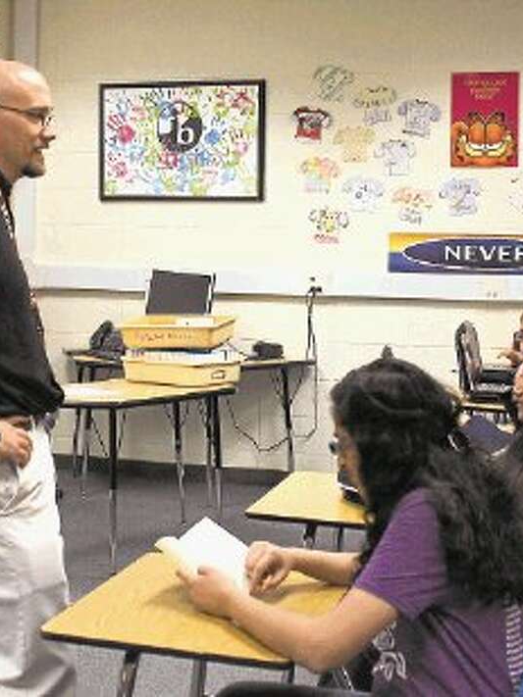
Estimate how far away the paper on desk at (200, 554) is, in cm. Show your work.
Opposite edges: (168, 536), (246, 587)
Actual size ≈ 17.4 cm
Size in pixels = √((246 − 168)² + (587 − 536)²) = 93 px
Focal length ≈ 1150 px
Depth = focal length × actual size / size in pixels = 1150 × 17.4 / 93 = 215.2 cm
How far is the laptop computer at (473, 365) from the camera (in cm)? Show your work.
Opposite edges: (454, 333), (508, 394)
Actual size ≈ 40.1 cm
Size in pixels = √((508 − 454)² + (394 − 333)²) = 81 px
Depth = focal length × actual size / size in pixels = 1150 × 40.1 / 81 = 569.3 cm
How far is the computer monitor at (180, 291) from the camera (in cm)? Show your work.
Opposite edges: (147, 291), (213, 291)
Actual size ≈ 36.7 cm
Size in pixels = 213 − 147 = 66 px
Depth = focal length × actual size / size in pixels = 1150 × 36.7 / 66 = 639.5 cm
